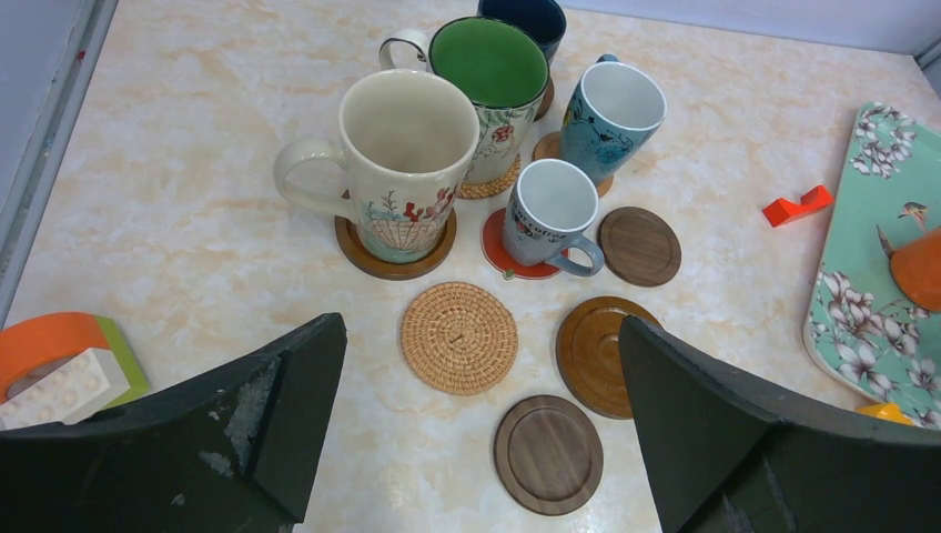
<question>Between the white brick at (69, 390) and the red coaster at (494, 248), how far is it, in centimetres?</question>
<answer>Best guess: 33 cm.</answer>
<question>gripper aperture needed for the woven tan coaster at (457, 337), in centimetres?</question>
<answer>Somewhere near 10 cm.</answer>
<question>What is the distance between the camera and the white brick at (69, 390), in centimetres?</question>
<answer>About 30 cm from the camera.</answer>
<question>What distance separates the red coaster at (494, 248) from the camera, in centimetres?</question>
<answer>Looks like 45 cm.</answer>
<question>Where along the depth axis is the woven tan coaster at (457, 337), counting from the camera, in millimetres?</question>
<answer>I'd estimate 404 mm.</answer>
